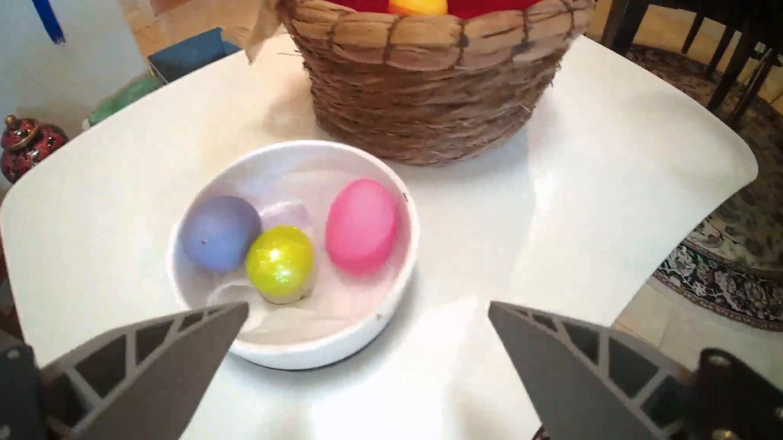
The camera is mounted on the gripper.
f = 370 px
Question: From the camera's viewpoint, on which side of the pink egg at 362,216 is the purple egg at 222,226 located: left or right? Format: JSON
Answer: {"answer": "left"}

Question: Suppose the purple egg at 222,226 got nudged directly toward the pink egg at 362,216. Would it move to the right or left in the image? Format: JSON
Answer: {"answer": "right"}

